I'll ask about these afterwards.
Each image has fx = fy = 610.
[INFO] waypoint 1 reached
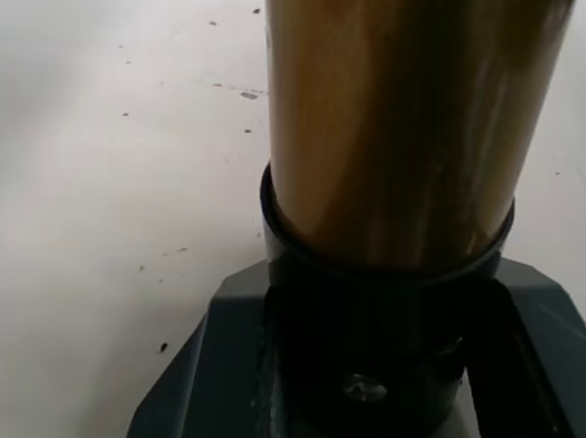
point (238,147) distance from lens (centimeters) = 14.0
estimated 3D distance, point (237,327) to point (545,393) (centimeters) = 3.4
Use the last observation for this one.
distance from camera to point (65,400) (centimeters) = 9.7
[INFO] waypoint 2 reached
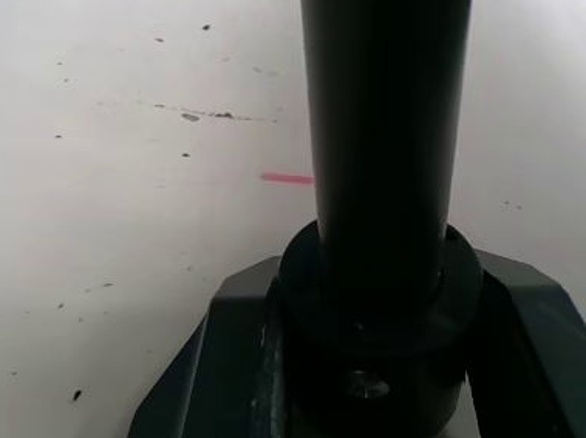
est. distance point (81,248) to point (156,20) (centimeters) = 9.3
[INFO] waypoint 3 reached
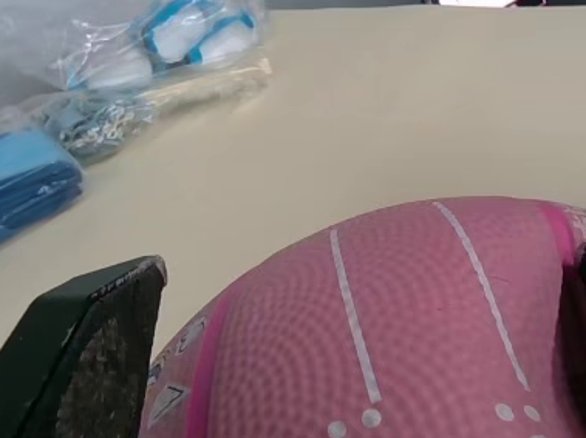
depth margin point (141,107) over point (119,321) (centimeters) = 41.8
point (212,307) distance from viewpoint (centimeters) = 11.3
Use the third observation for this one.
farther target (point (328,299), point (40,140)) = point (40,140)
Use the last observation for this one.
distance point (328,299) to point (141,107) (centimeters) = 44.4
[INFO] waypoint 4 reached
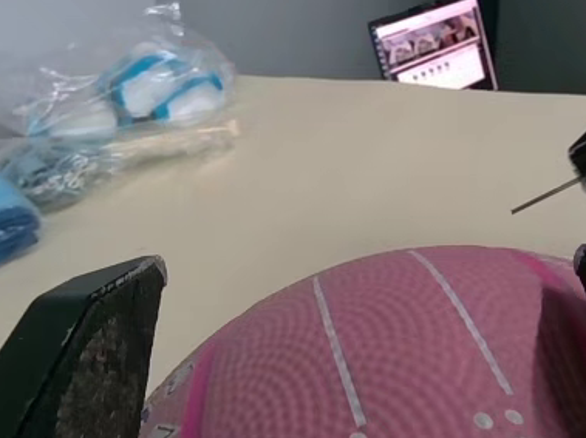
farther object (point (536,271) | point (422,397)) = point (536,271)
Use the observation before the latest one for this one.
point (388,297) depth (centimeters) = 8.8
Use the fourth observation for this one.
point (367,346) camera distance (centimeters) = 8.8
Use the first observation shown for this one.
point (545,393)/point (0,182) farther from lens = point (0,182)
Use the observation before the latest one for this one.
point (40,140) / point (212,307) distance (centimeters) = 40.1
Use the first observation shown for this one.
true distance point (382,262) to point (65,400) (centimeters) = 6.0
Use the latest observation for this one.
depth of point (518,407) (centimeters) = 7.6
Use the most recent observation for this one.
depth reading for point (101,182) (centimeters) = 50.5
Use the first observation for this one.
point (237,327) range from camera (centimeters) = 7.1
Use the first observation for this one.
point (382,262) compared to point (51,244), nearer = point (382,262)
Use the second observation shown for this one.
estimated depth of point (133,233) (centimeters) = 12.1
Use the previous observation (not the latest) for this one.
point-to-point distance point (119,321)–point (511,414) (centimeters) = 5.3
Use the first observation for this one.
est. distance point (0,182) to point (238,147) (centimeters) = 5.2
